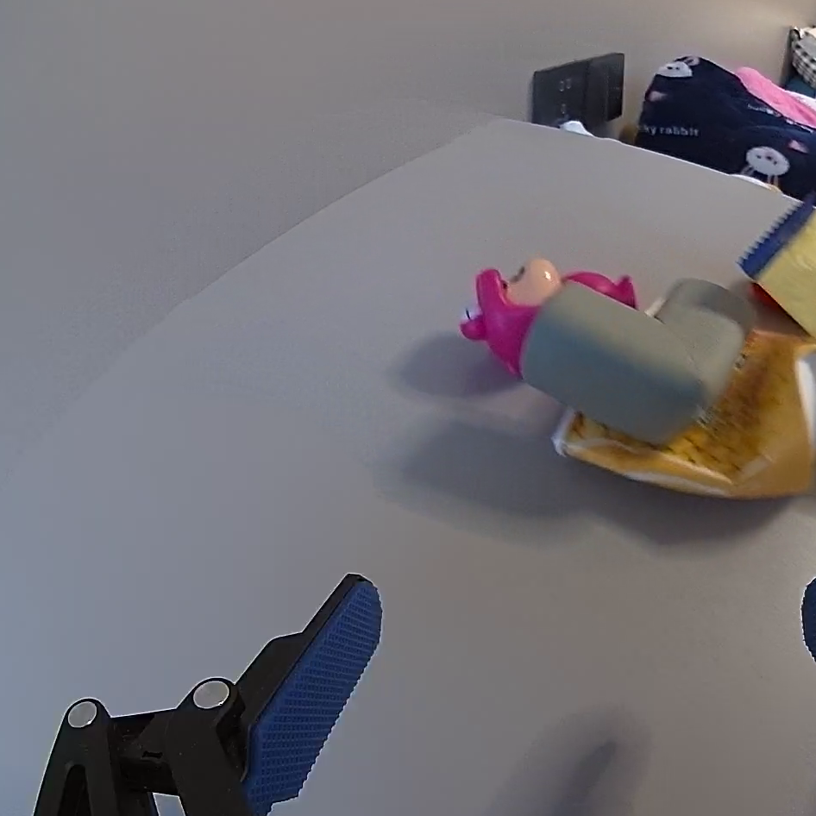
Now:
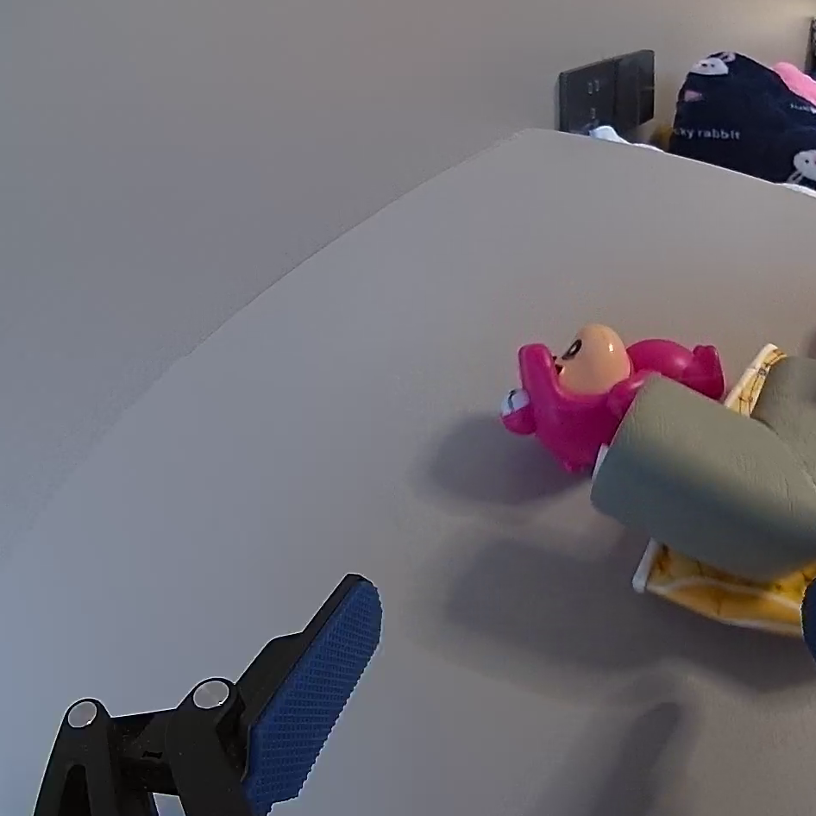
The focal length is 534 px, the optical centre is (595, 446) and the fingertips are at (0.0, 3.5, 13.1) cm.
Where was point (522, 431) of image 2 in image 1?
[475, 337]
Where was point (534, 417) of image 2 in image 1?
[485, 324]
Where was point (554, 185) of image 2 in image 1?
[519, 166]
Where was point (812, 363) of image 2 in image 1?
[704, 283]
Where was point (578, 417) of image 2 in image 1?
[518, 321]
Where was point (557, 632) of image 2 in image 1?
[494, 488]
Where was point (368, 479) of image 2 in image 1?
[350, 380]
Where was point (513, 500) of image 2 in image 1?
[467, 394]
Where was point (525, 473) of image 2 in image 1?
[479, 374]
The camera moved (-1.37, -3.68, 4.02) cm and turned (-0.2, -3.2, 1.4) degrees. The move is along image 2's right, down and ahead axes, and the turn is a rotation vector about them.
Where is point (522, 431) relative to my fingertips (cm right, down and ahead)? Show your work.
In image 1: (475, 337)
Lens distortion: small
Without the rotation = (475, 337) rotated by (0.2, 3.2, -1.4) degrees = (503, 339)
Disparity in y = 339 − 431 = -92 px
Pixels from centre = 339 − 446 = -107 px
Depth = (focal length × move down − pixels from centre × move ahead) / disparity = (534 × (-3.68) − (-107) × 4.02) / (-92) = (-1965.12 − (-430.14)) / (-92) = -1534.98 / (-92) = 16.7 cm
Right of the camera = (x − centre x) × depth / focal length = (522 − 595) × 16.7 / 534 = -2.3 cm
Down from the camera = (y − centre y) × depth / focal length = (431 − 446) × 16.7 / 534 = -0.5 cm
Offset = (right, down, depth) − fingertips = (-2.3, -0.5, 16.7) − (0.0, 3.5, 13.1) = (-2.3, -4.0, 3.6) cm
Between the fingers? no
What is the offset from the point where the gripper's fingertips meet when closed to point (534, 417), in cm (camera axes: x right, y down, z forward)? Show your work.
In image 1: (485, 324)
Lens distortion: small
Without the rotation = (485, 324) rotated by (0.2, 3.2, -1.4) degrees = (513, 326)
Disparity in y = 326 − 417 = -91 px
Pixels from centre = 326 − 446 = -120 px
Depth = (focal length × move down − pixels from centre × move ahead) / disparity = (534 × (-3.68) − (-120) × 4.02) / (-91) = (-1965.12 − (-482.4)) / (-91) = -1482.72 / (-91) = 16.3 cm
Right of the camera = (x − centre x) × depth / focal length = (534 − 595) × 16.3 / 534 = -1.9 cm
Down from the camera = (y − centre y) × depth / focal length = (417 − 446) × 16.3 / 534 = -0.9 cm
Offset = (right, down, depth) − fingertips = (-1.9, -0.9, 16.3) − (0.0, 3.5, 13.1) = (-1.9, -4.4, 3.2) cm
Between the fingers? no
